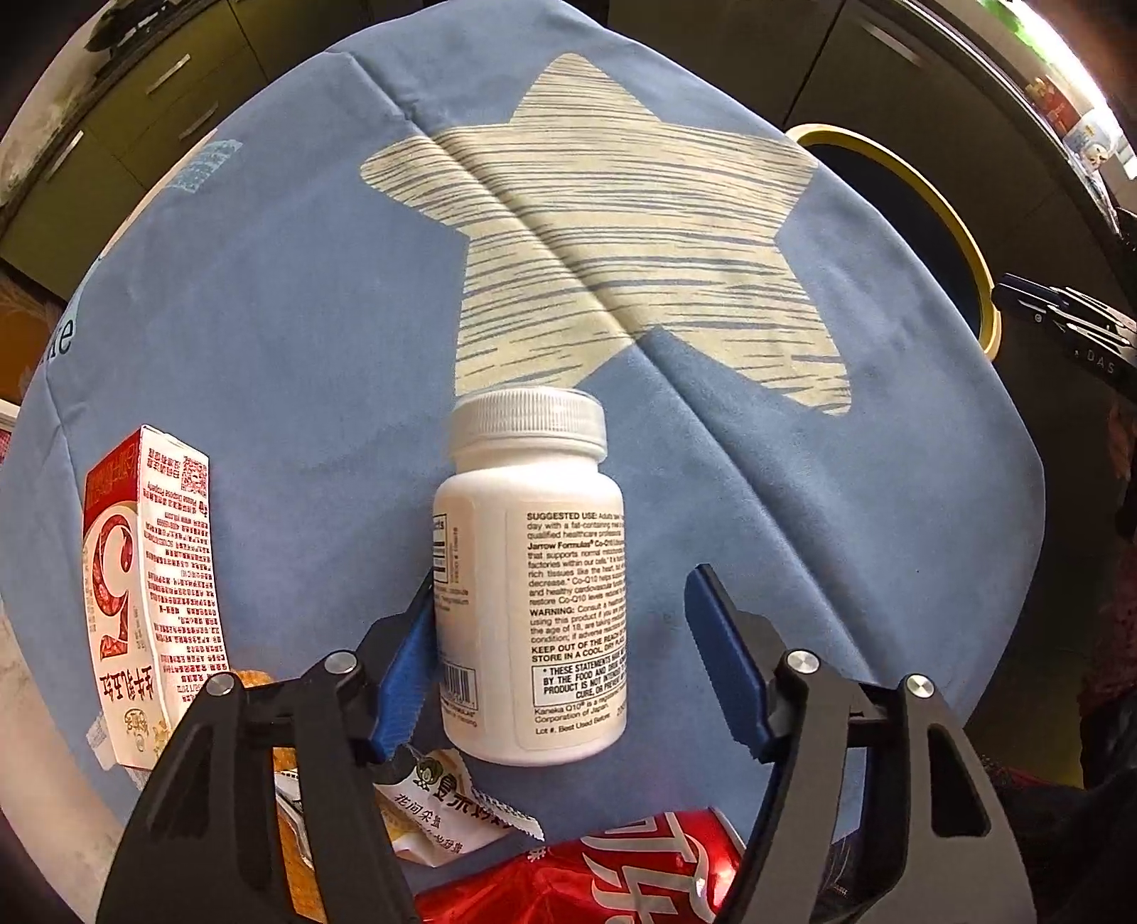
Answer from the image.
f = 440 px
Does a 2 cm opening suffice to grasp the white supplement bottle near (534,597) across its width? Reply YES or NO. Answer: NO
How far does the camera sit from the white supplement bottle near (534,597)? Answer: roughly 8.6 cm
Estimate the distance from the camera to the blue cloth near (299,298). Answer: roughly 13.7 cm
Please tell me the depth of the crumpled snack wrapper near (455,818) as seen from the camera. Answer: roughly 9.5 cm
